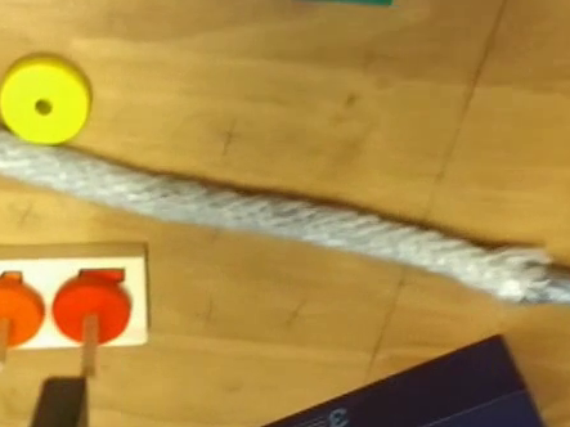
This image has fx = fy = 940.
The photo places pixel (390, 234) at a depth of 17.3in.
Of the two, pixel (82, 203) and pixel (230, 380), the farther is pixel (230, 380).
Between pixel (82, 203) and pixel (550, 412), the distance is 11.2in.
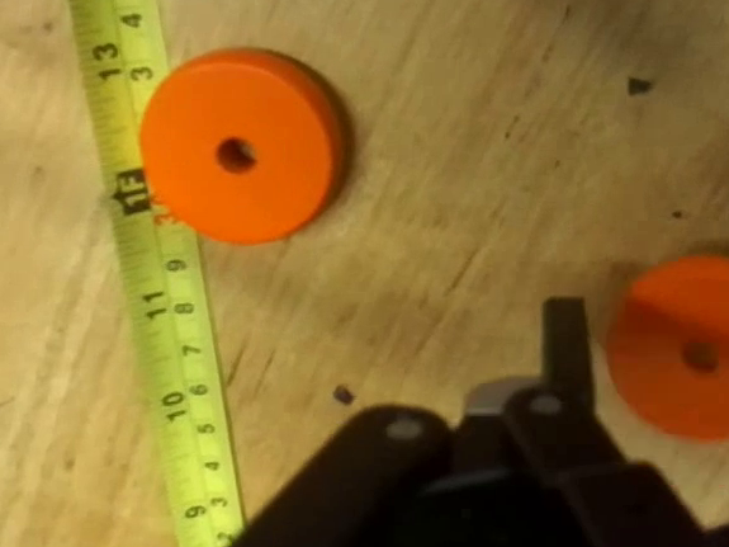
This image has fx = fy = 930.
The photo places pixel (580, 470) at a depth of 4.0in.
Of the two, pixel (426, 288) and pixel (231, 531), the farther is pixel (231, 531).
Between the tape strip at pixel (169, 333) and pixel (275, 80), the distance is 2.5in.
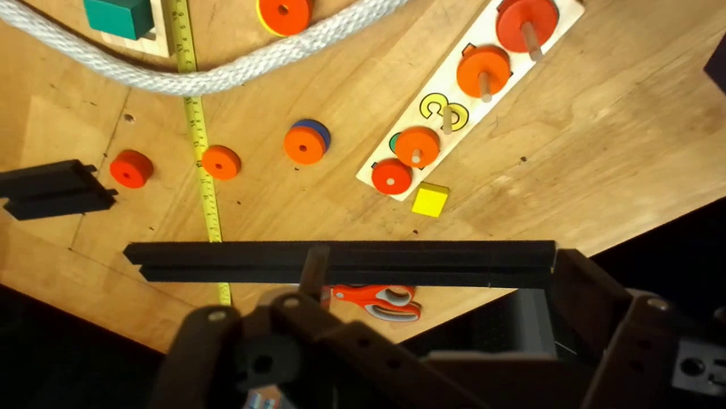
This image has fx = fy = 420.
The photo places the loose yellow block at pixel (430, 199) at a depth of 15.8in.
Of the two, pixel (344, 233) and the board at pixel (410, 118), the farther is pixel (344, 233).
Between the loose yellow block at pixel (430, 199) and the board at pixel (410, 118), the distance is 3.7in.
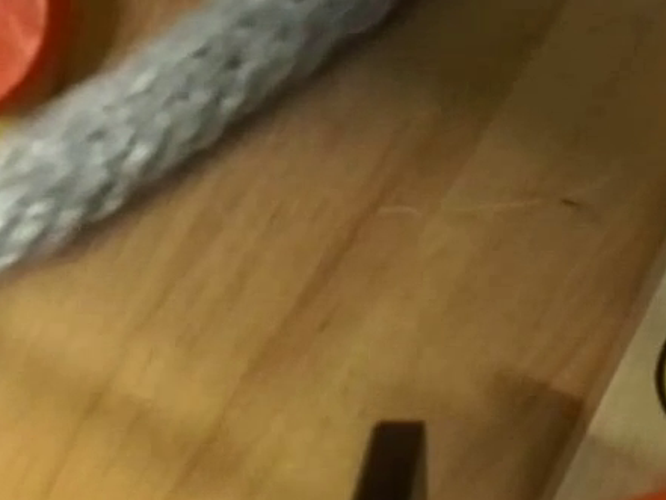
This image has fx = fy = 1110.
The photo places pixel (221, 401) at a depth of 7.7in.
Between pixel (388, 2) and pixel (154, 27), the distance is 1.5in.
